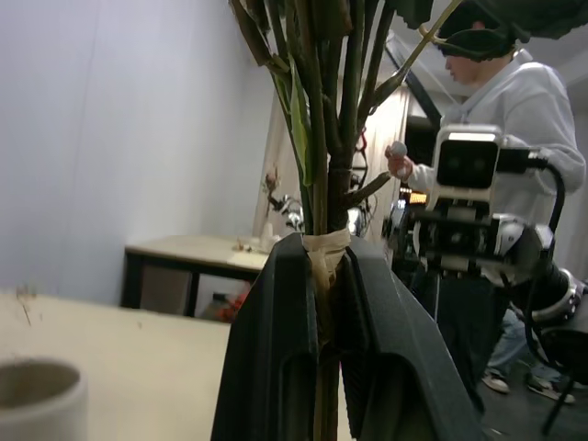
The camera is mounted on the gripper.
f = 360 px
In the real scene, the surface at (329, 70) and the surface at (562, 291) are separated by 36.9 cm, point to point.
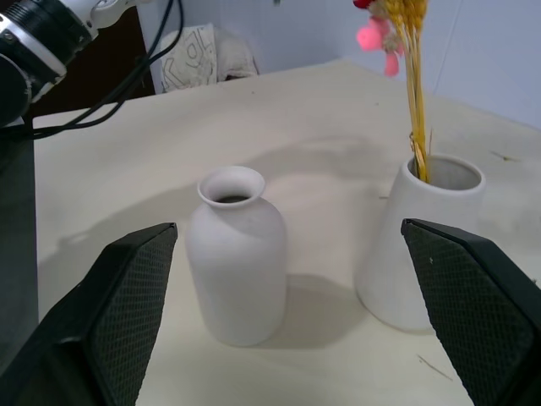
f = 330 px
In the real scene, the surface at (412, 79) and the surface at (44, 259) are separated by 39.4 cm, point to point.
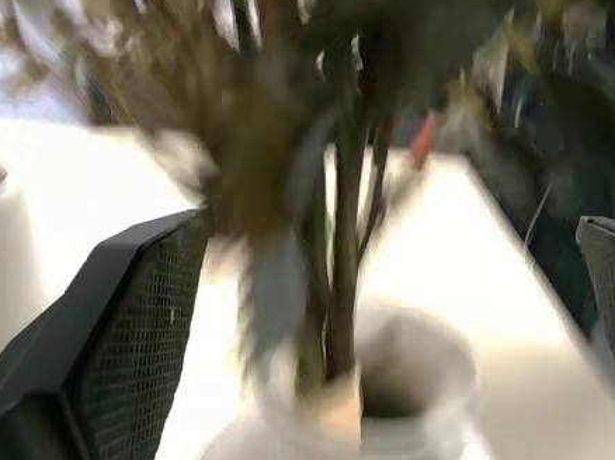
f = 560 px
In the real scene, the surface at (157, 373) and the surface at (104, 393) are separated by 1.4 cm, point to point.
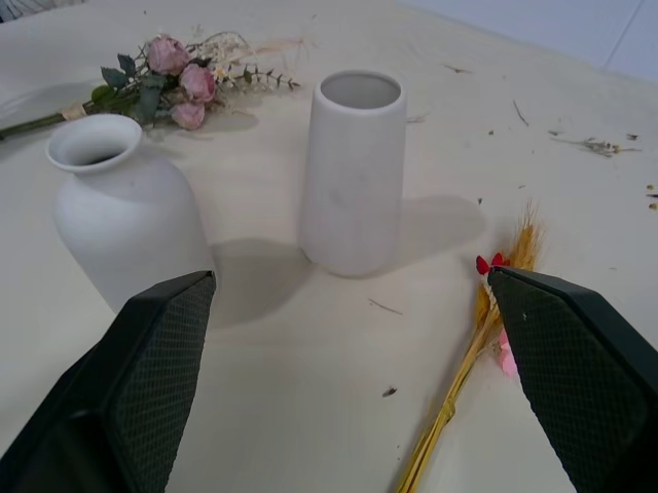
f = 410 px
In the real scene, the surface at (288, 337) and the surface at (396, 198) are separated by 12.0 cm, point to point.
